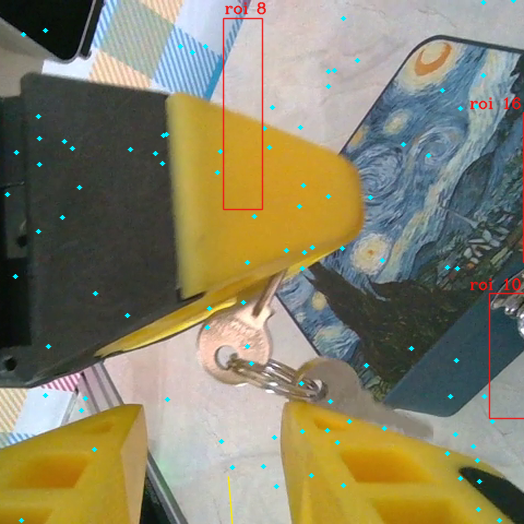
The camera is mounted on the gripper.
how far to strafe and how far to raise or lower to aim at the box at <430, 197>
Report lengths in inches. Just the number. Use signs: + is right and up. +4, +0
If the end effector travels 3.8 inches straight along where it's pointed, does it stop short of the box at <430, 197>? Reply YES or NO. YES.
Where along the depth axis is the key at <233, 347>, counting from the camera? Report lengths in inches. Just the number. 4
